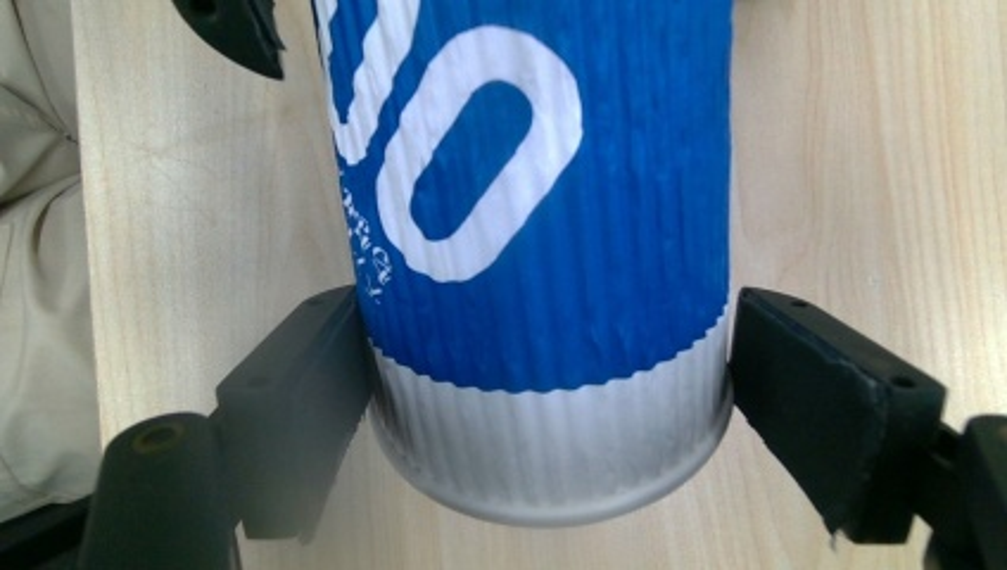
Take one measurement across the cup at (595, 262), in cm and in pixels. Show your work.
True size: about 5.0 cm
Opposite edges: (355, 262), (727, 262)
Size in pixels = 727 - 355 = 372 px
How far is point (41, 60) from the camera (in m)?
0.257
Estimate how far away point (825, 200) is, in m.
0.194
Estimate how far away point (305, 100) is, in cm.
18.0
